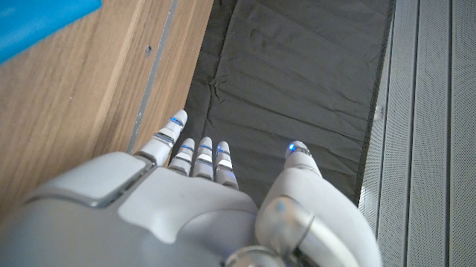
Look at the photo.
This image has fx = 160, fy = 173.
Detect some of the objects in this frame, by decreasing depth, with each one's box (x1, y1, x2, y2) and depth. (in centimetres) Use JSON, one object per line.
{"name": "gray perforated metal panel", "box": [358, 22, 393, 233], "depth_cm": 142.5}
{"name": "gray perforated metal panel", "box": [378, 0, 419, 266], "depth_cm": 121.4}
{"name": "dark gray cloth", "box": [178, 0, 388, 205], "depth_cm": 70.8}

